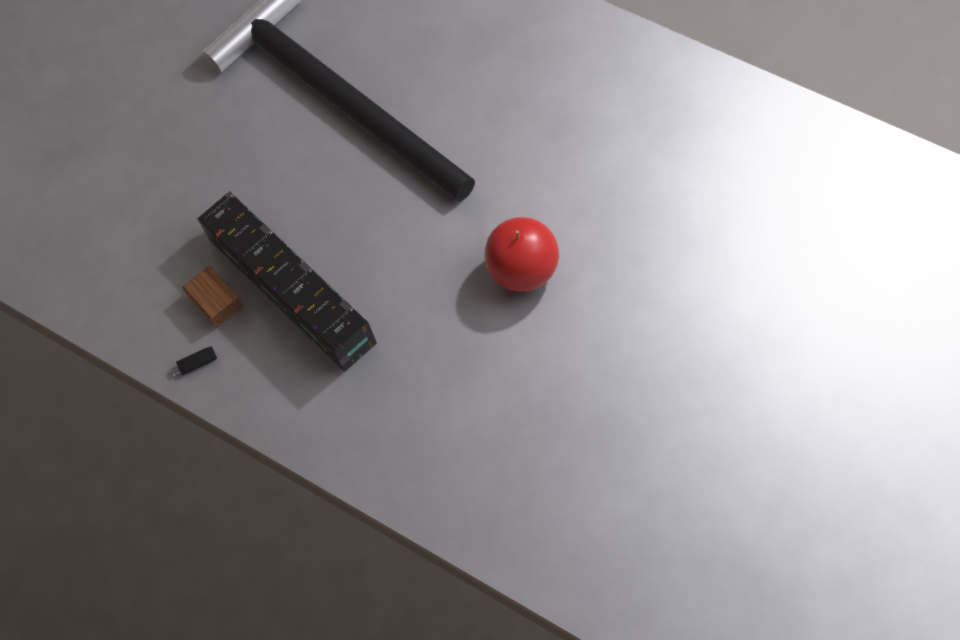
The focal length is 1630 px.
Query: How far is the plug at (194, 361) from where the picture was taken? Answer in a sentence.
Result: From where the picture was taken, the plug at (194, 361) is about 1.43 meters away.
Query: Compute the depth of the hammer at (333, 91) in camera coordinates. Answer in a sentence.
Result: The camera sees the hammer at (333, 91) at a depth of 1.51 meters.
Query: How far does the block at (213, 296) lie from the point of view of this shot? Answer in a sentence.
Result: The block at (213, 296) has a depth from the camera of 1.44 meters.
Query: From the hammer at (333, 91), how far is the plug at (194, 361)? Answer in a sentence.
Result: The segment joining the hammer at (333, 91) and the plug at (194, 361) has a length of 0.29 meters.
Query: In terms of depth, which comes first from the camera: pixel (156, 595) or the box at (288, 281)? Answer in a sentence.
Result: Between pixel (156, 595) and the box at (288, 281), the one that comes first in depth is the box at (288, 281).
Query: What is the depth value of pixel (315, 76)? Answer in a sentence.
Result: Pixel (315, 76) has a depth from the camera of 1.52 meters.
